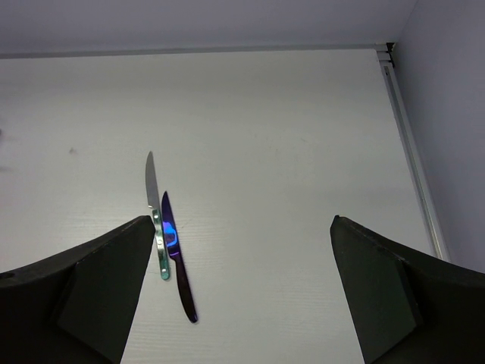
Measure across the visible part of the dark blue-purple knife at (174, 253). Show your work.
Actual size ~ 19.4 cm
Opposite edges: (162, 200), (191, 321)
Size in pixels = sqrt((191 - 162)**2 + (321 - 200)**2) = 124 px
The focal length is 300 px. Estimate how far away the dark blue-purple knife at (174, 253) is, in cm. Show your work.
Depth = focal length * actual size / size in pixels = 300 * 19.4 / 124 = 46.9 cm
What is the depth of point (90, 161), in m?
0.546
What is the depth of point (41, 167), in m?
0.544
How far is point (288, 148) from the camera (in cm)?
54.1
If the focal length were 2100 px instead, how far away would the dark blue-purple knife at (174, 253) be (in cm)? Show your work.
Depth = focal length * actual size / size in pixels = 2100 * 19.4 / 124 = 328.5 cm
